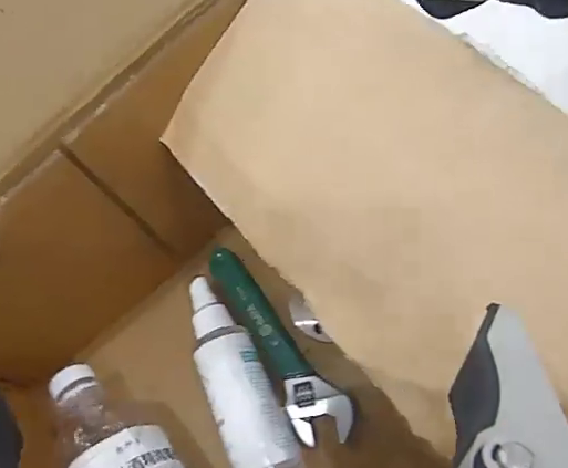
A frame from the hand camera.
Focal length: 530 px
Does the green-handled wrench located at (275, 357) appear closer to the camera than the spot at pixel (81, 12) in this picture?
no
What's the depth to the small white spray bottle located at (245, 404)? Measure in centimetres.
It's roughly 30.1 centimetres from the lens.
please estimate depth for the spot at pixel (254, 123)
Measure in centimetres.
That's 27.0 centimetres.
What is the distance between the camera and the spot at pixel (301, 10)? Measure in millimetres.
Roughly 267 millimetres.
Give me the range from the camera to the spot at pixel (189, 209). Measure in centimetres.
Looks like 35.0 centimetres.
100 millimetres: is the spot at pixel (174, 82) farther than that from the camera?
yes
